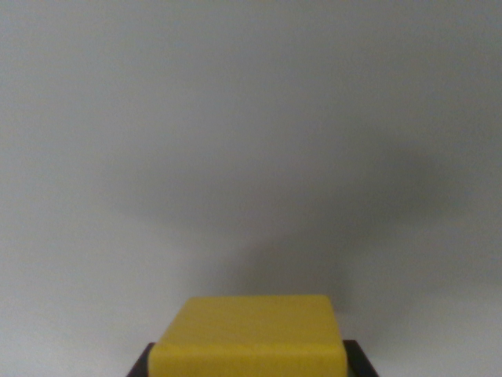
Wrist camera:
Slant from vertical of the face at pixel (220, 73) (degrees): 90
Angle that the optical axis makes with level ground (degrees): 84
